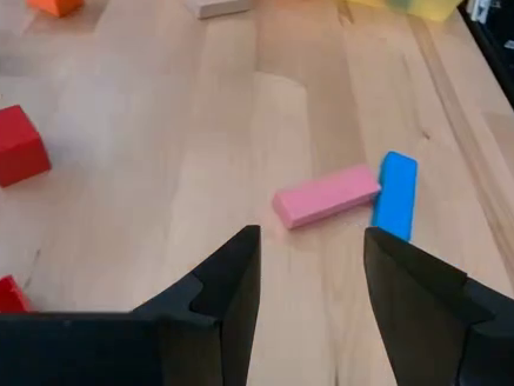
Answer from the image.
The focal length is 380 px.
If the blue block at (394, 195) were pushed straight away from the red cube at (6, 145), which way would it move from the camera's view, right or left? Right
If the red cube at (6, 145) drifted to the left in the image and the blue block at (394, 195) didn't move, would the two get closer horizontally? No
